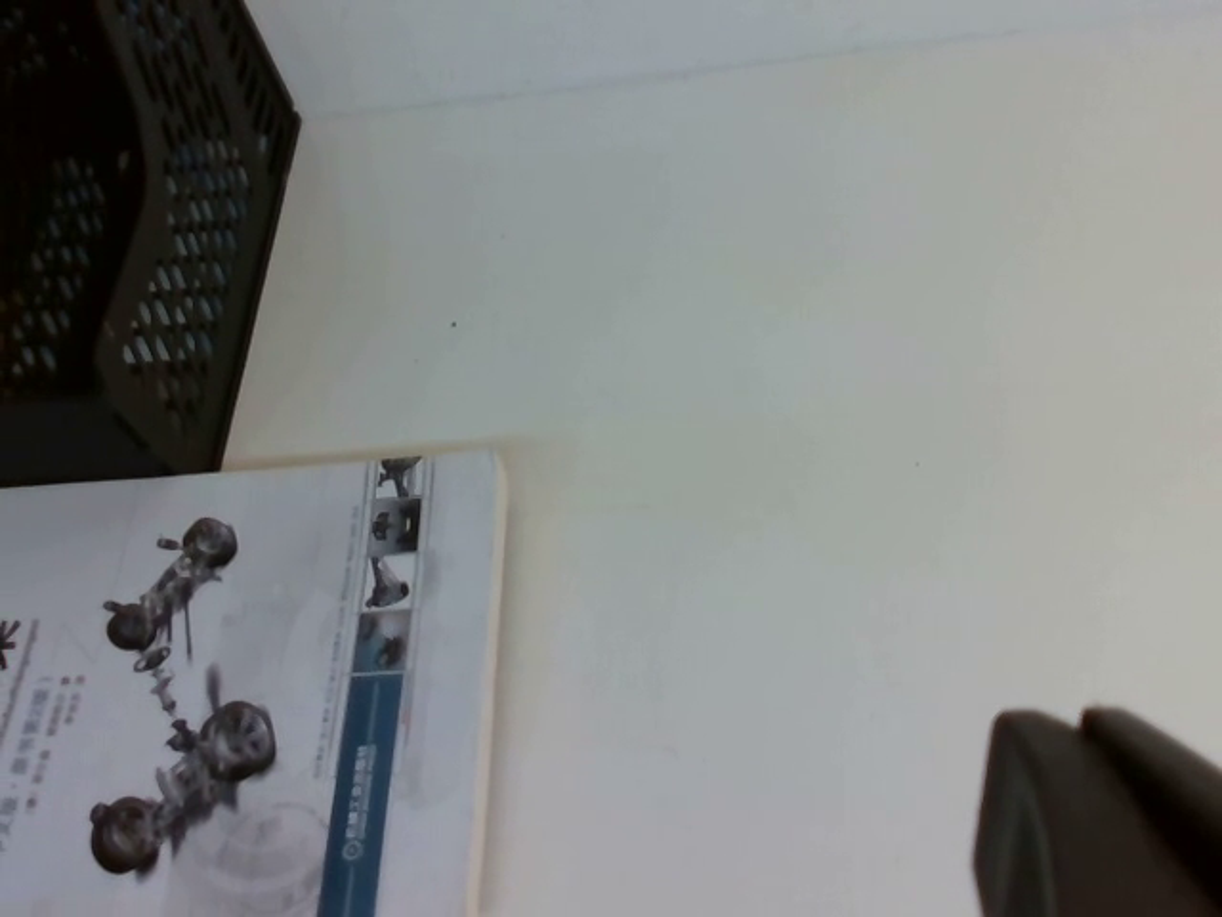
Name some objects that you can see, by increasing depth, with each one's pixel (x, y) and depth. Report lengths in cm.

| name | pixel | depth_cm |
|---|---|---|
| white book | [243, 694] | 44.7 |
| black plastic basket | [147, 146] | 50.1 |

